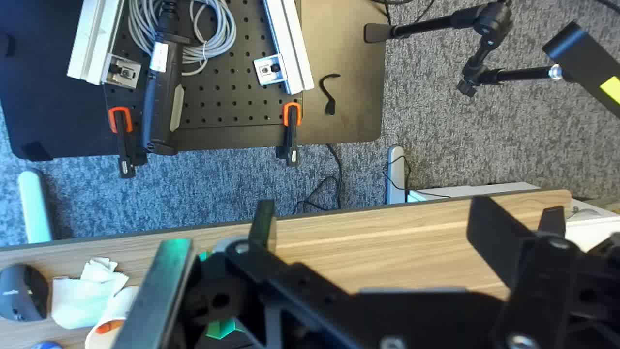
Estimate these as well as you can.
which nearer point (x=497, y=223) or point (x=288, y=316) ... point (x=288, y=316)
deeper of point (x=23, y=116) and point (x=389, y=157) ... point (x=389, y=157)
sensor-to-point (x=291, y=67) distance ... 0.551 metres
estimated depth of point (x=469, y=172) ... 1.586 metres
distance from point (x=291, y=67) to point (x=497, y=223) ... 0.463 metres
camera range to point (x=451, y=96) ... 1.481 metres
est. distance point (x=389, y=157) to point (x=469, y=172) ... 0.395 metres
